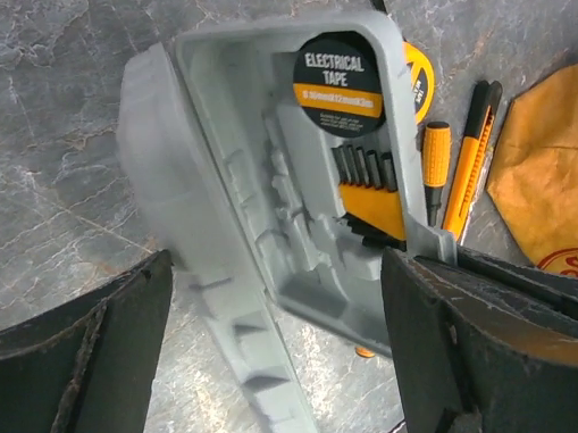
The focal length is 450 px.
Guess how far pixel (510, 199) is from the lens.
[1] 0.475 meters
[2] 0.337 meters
[1]
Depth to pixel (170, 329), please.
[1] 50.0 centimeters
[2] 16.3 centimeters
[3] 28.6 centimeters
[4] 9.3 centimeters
[3]
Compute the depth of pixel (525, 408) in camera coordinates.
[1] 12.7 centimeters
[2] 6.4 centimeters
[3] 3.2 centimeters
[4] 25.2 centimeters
[2]
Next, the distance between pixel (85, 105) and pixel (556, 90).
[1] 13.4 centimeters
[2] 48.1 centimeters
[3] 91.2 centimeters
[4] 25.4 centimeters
[2]
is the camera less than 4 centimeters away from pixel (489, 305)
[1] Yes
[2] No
[2]
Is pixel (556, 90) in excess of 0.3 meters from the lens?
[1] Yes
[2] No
[1]
